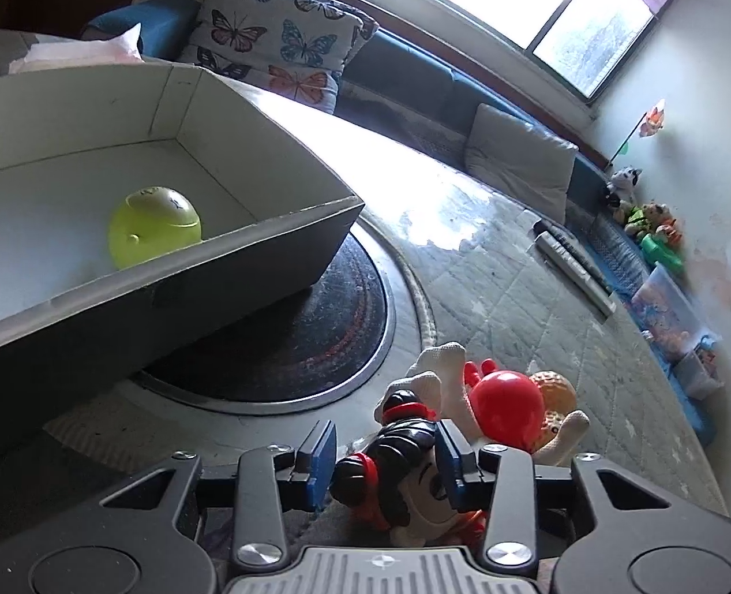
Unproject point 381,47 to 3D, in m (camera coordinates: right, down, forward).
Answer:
(0.051, -1.009, 1.520)

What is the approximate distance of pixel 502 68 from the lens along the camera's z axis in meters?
2.21

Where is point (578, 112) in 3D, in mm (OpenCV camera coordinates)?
(1393, -1253, 2416)

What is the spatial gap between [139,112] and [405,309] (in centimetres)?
23.9

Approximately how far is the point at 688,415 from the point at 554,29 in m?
2.33

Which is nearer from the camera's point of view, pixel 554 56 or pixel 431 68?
pixel 431 68

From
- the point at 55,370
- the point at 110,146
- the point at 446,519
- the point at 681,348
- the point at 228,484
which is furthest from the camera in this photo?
the point at 681,348

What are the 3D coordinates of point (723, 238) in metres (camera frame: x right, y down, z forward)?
(1.678, -0.319, 1.494)

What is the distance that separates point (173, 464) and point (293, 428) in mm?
111

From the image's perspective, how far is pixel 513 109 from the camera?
1.84 meters

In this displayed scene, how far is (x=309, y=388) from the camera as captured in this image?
0.701 ft

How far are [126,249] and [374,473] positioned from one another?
143mm

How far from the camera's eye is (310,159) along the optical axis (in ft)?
0.84

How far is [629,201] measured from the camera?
201.2 centimetres

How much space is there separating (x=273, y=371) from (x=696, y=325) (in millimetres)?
1833

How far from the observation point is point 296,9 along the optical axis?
1230 millimetres

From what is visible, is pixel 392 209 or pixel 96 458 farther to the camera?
pixel 392 209

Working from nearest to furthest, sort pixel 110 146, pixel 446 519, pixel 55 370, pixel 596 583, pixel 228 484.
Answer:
pixel 596 583 < pixel 228 484 < pixel 55 370 < pixel 446 519 < pixel 110 146

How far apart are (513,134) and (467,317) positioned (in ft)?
5.48

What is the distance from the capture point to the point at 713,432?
128.7 centimetres

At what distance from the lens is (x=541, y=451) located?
0.22 meters

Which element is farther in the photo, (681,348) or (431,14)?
(431,14)

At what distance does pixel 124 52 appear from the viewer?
239mm
